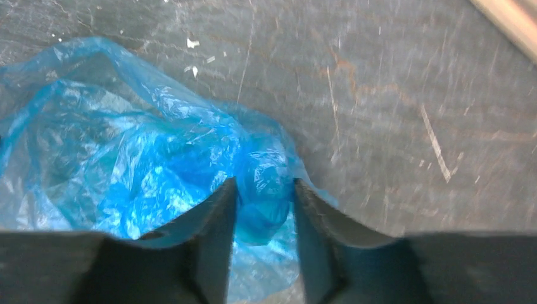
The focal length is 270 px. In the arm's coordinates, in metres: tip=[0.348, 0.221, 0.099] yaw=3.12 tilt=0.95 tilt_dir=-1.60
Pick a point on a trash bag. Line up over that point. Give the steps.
Trash bag: at (121, 148)
Going straight down, the gripper lands at: (264, 183)
Offset right in the image ≈ -0.107 m
Offset up in the image ≈ 0.025 m
Image right, in the arm's axes = (cos(yaw), sin(yaw)) = (cos(3.12), sin(3.12)) = (-1.000, 0.022)
Image up, in the arm's axes = (-sin(yaw), cos(yaw)) = (-0.022, -1.000)
Move = offset right × image right + offset up × image up = -0.107 × (-1.000, 0.022) + 0.025 × (-0.022, -1.000) = (0.106, -0.027) m
Target = tip + move = (0.348, 0.221) + (0.106, -0.027) = (0.454, 0.194) m
Distance to move = √(0.106² + (-0.027)²) = 0.109 m
Lined up before the move (within 0.02 m)? 0.109 ≥ 0.02, so no
